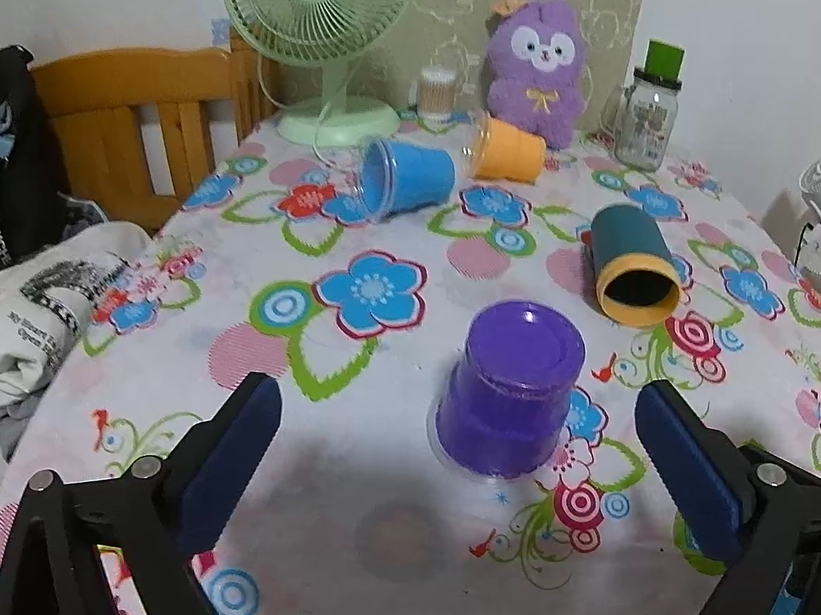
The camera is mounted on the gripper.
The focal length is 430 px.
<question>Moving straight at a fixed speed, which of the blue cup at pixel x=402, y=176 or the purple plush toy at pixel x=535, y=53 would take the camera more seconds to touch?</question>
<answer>The purple plush toy.</answer>
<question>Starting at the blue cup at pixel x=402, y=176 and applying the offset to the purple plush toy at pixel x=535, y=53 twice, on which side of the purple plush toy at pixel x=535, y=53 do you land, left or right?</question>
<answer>Right.</answer>
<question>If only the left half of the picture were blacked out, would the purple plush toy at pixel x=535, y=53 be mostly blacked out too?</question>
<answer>No.</answer>
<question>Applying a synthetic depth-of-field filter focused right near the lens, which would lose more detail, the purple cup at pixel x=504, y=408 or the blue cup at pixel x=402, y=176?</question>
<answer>The blue cup.</answer>
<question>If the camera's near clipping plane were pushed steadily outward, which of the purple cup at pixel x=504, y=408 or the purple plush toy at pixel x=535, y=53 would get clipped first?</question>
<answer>The purple cup.</answer>
